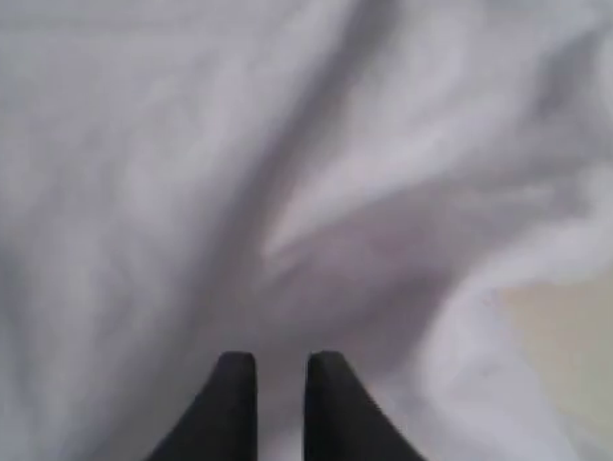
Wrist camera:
Q: depth from camera for the point at (297, 420)
A. 190 mm B. 101 mm C. 54 mm
A: A
Q: depth from camera for the point at (76, 453)
A. 197 mm B. 52 mm C. 101 mm D. 26 mm
A: A
Q: depth from camera for the point at (608, 150)
A. 106 mm B. 752 mm C. 204 mm D. 392 mm
A: C
Q: depth from camera for the point at (345, 459)
A. 166 mm B. 334 mm C. 673 mm D. 82 mm
A: D
Q: depth from camera for the point at (430, 31)
A. 465 mm B. 217 mm
A: B
Q: depth from camera for the point at (600, 209)
A. 201 mm B. 116 mm
A: A
Q: What's the range from the camera to the point at (564, 100)?
A. 133 mm B. 85 mm C. 54 mm D. 209 mm
A: D
